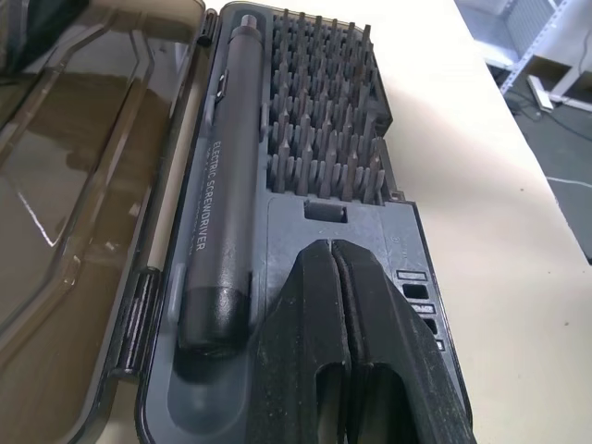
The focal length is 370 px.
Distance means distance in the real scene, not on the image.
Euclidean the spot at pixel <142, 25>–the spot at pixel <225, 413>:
18.9 cm
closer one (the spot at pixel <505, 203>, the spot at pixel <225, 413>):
the spot at pixel <225, 413>
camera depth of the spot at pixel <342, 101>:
14.9 cm
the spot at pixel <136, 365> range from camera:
8.6 cm
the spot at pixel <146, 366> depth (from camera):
8.4 cm
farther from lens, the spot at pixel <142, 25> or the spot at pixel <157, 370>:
the spot at pixel <142, 25>
